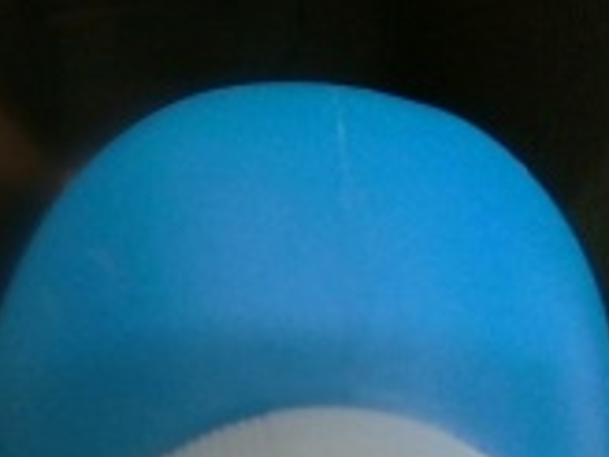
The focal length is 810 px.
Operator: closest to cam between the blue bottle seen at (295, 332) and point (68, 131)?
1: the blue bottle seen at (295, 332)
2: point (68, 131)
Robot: 1: the blue bottle seen at (295, 332)
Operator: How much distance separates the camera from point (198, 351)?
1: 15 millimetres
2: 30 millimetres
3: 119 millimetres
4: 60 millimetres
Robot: 4: 60 millimetres
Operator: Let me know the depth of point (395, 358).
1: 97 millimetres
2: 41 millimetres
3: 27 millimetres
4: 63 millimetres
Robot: 4: 63 millimetres
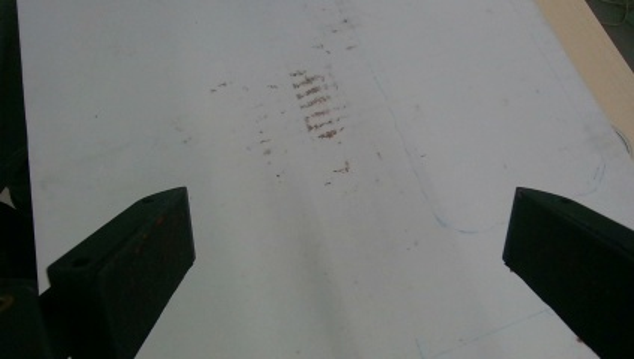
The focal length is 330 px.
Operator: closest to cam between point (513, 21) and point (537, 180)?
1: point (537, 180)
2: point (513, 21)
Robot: 1: point (537, 180)
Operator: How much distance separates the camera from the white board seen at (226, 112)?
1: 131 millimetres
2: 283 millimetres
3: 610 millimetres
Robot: 2: 283 millimetres
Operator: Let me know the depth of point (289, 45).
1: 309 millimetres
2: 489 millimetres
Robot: 1: 309 millimetres
